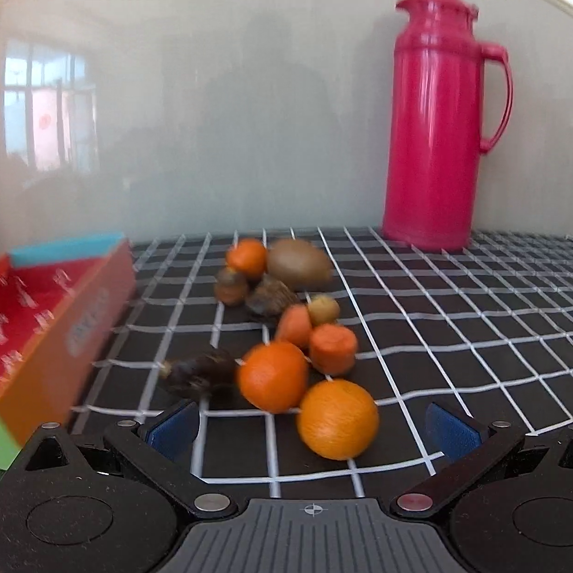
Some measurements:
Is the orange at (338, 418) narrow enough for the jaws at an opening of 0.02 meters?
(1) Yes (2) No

(2)

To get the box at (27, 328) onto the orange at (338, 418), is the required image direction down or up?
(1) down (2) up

(1)

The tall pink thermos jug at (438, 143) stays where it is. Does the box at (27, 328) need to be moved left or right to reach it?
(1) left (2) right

(2)

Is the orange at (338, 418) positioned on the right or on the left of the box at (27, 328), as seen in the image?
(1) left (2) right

(2)

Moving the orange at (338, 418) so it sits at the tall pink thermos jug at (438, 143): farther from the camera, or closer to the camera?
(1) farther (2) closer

(1)

